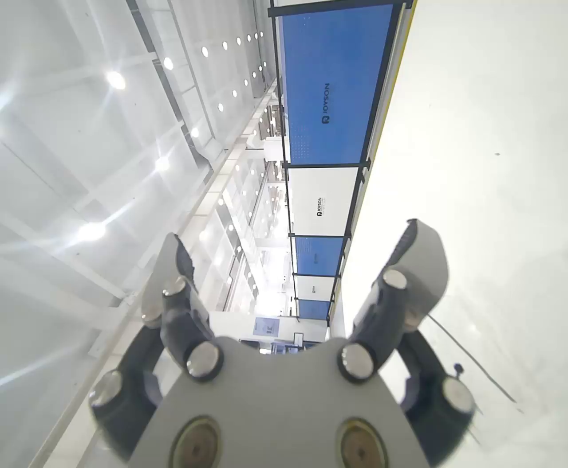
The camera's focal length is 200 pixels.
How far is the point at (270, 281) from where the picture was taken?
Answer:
The camera is 602.0 centimeters from the point at (270, 281).
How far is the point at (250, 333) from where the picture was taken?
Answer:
The camera is 433.8 centimeters from the point at (250, 333).
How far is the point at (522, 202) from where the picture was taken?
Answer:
The camera is 15.0 centimeters from the point at (522, 202).
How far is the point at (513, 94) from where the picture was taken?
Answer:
The camera is 16.2 centimeters from the point at (513, 94).
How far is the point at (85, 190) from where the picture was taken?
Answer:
The camera is 255.6 centimeters from the point at (85, 190).
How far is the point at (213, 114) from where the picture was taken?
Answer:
The camera is 453.1 centimeters from the point at (213, 114).
